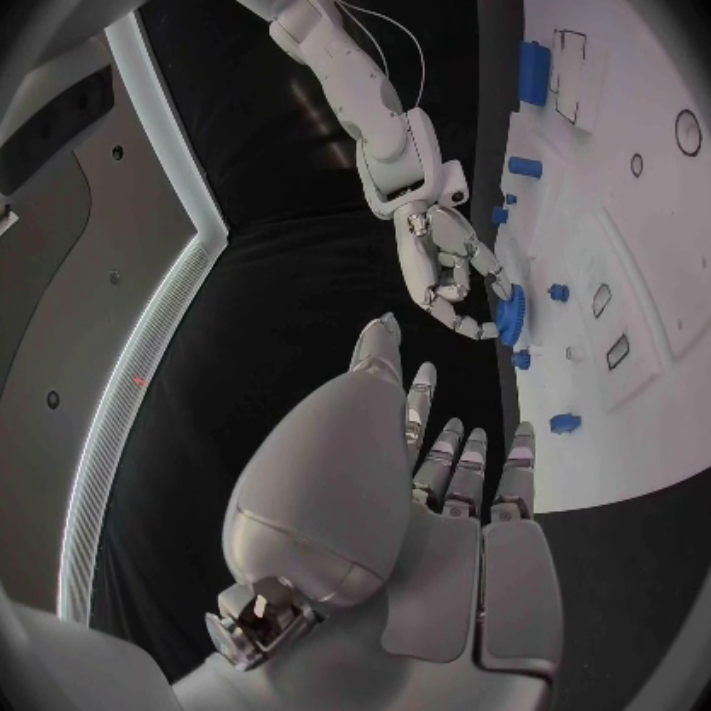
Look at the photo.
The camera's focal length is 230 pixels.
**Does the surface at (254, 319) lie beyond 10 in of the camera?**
yes

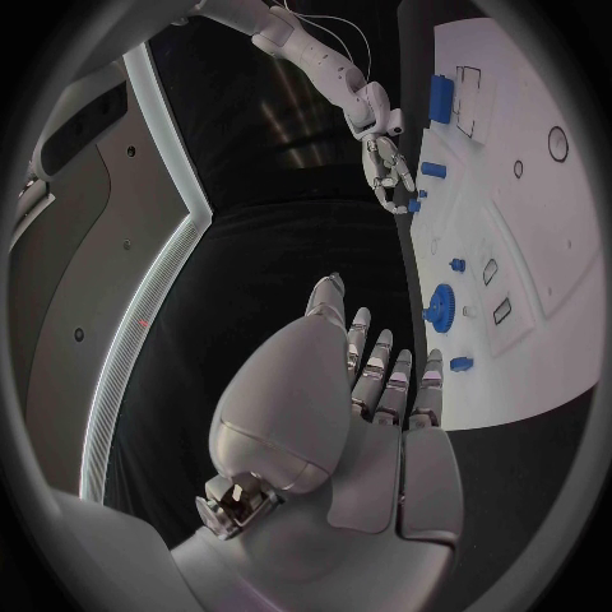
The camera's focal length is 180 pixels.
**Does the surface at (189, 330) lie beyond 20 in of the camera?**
yes

